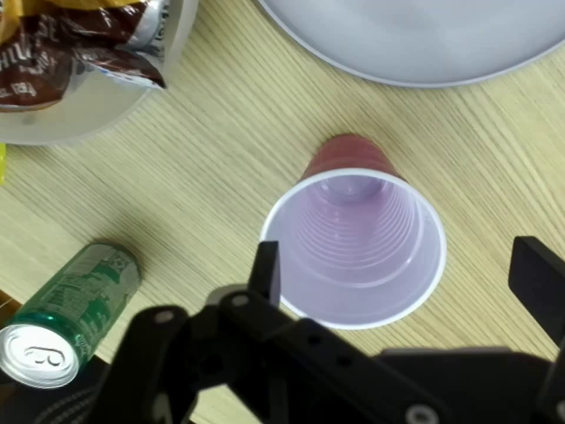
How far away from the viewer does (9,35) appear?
215 mm

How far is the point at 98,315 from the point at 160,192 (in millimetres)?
99

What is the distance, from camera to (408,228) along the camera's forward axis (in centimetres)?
25.1

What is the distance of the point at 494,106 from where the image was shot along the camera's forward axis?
0.279 metres

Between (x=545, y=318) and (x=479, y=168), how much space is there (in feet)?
0.613

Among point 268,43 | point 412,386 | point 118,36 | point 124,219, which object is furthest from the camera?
point 124,219

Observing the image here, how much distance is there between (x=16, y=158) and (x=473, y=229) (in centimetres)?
35.2

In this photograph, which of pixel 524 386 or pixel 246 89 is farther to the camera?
pixel 246 89

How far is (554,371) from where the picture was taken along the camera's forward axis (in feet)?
0.248

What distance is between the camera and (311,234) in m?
0.264

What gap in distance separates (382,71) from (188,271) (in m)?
0.223

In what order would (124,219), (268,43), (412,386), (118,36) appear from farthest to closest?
(124,219) > (268,43) > (118,36) > (412,386)

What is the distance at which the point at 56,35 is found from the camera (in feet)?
0.717

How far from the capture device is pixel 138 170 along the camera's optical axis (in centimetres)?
33.6

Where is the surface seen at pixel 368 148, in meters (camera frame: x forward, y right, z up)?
(0.265, 0.053, 0.040)

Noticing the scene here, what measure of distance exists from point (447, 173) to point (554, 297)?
0.615ft

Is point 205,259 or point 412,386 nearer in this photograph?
point 412,386

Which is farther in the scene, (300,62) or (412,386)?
(300,62)

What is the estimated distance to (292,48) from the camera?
284mm

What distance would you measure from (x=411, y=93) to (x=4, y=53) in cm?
22.9

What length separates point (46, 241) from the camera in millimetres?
376

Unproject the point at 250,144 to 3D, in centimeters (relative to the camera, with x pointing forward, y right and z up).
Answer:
(31.5, -2.3, 4.9)

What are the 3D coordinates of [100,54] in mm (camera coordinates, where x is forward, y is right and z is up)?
(217, -88, 77)
